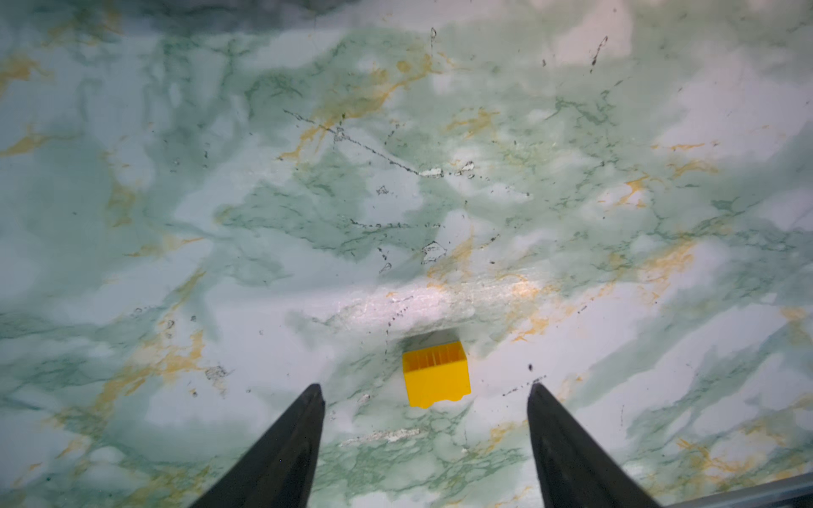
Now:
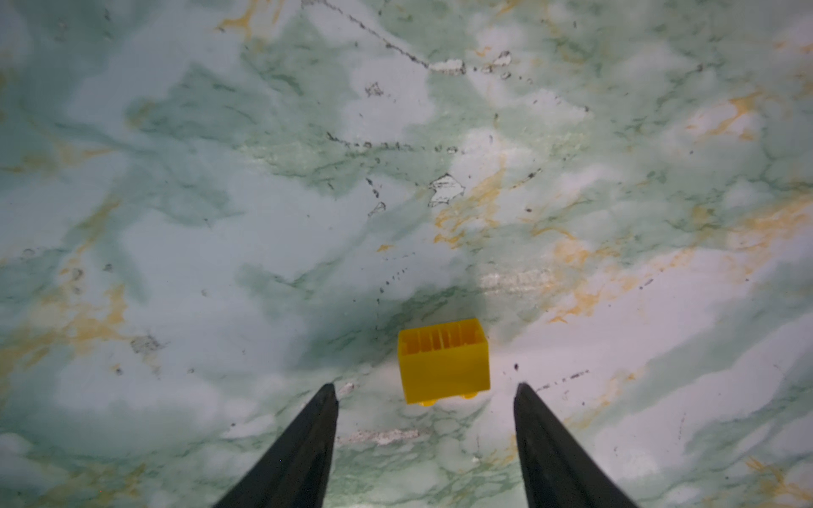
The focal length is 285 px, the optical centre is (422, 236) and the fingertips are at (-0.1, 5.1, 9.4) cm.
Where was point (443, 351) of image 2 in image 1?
[436, 366]
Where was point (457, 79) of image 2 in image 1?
[438, 180]
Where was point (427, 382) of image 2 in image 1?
[425, 390]
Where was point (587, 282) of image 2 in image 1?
[539, 311]
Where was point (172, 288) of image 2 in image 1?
[237, 330]
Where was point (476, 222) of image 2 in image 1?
[456, 273]
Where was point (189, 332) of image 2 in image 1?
[249, 361]
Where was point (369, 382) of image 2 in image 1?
[381, 392]
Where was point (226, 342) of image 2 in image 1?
[275, 368]
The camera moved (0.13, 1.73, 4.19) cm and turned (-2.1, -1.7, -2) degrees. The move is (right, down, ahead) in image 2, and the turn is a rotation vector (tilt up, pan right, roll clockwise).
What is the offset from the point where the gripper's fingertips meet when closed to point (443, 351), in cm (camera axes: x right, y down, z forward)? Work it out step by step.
Same point in image 1: (436, 366)
Lens distortion: small
With the camera's turn undone = (436, 366) rotated by (2.1, 1.7, 2) degrees = (440, 354)
Shift in x = 440 − 443 = -3 px, too small to triangulate
Depth ≈ 9.8 cm
Right of the camera ≈ 0.7 cm
Down from the camera ≈ 3.7 cm
From the fingertips = (right, down, depth) − fingertips = (0.7, 3.7, 9.8) − (-0.1, 5.1, 9.4) = (0.8, -1.4, 0.4) cm
If I closed now, would that point be between the fingertips? maybe
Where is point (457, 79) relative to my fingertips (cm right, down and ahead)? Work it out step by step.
Same point in image 1: (438, 180)
Lens distortion: small
With the camera's turn undone = (438, 180) rotated by (2.1, 1.7, 2) degrees = (449, 170)
Shift in y = 170 − 79 = 91 px
Pixels from centre = 170 − 236 = -66 px
Depth = (focal length × move down − pixels from centre × move ahead) / shift = (285 × 1.73 − (-66) × 4.19) / 91 = (493.05 − (-276.54)) / 91 = 769.59 / 91 = 8.5 cm
Right of the camera ≈ 1.0 cm
Down from the camera ≈ -4.3 cm
From the fingertips = (right, down, depth) − fingertips = (1.0, -4.3, 8.5) − (-0.1, 5.1, 9.4) = (1.1, -9.4, -0.9) cm
If I closed now, would that point be between the fingertips? no
